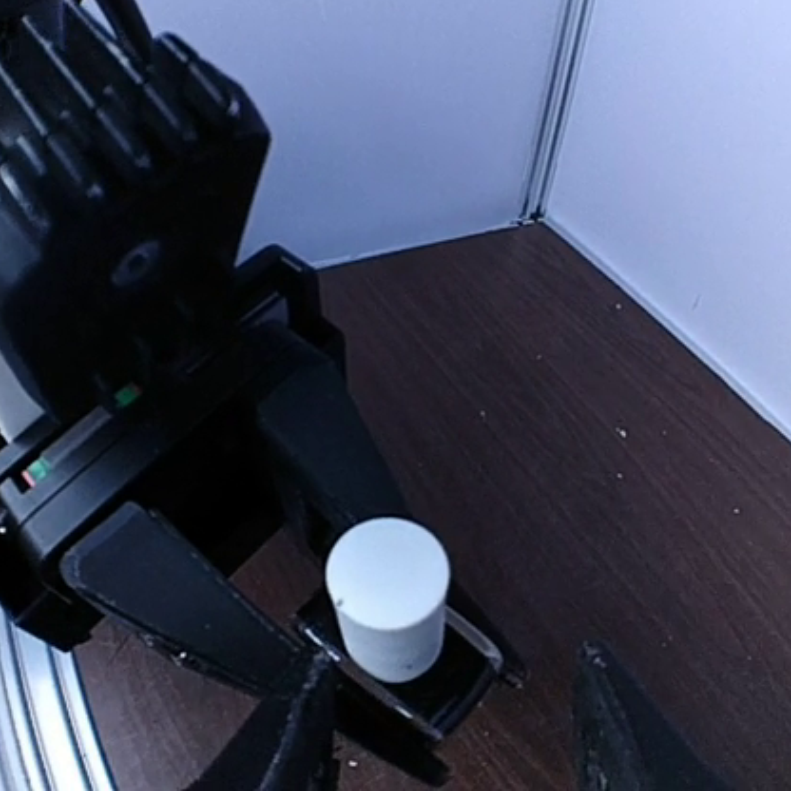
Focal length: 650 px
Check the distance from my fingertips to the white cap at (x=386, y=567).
1 inch away.
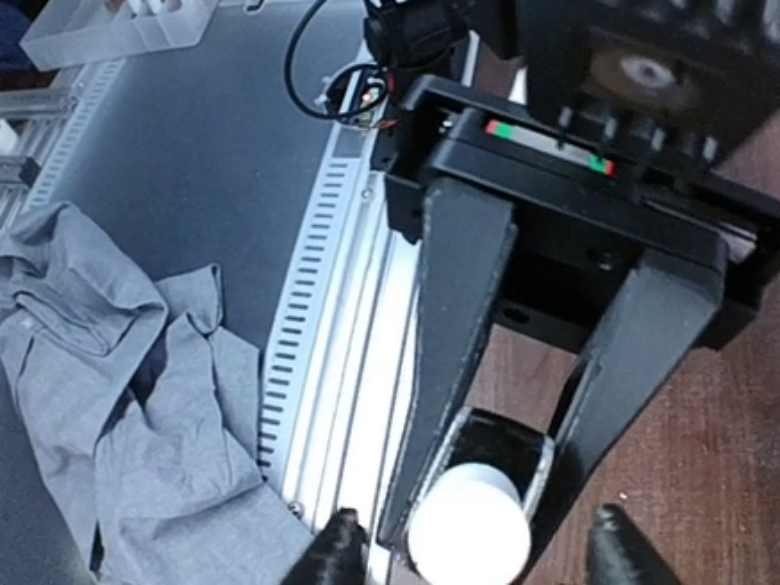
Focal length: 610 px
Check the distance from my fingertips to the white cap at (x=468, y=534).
1 inch away.
